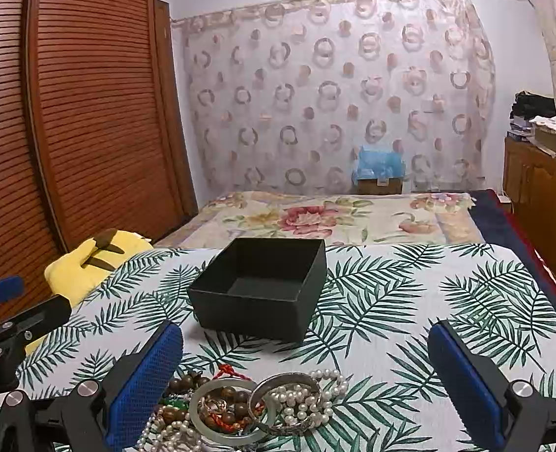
What distance is there between the point at (209,73) and the point at (94,270), in cm? -> 194.5
Find which of the point at (378,343) and the point at (94,270) lies farther from the camera. -> point at (94,270)
How far into the scene is the point at (209,73), counting from the camera, in cm? -> 213.0
How far off is the point at (300,183) from the point at (256,157), in cm? -> 39.6
Identify the one closer to the camera: the point at (270,405) or the point at (90,353). -> point at (270,405)
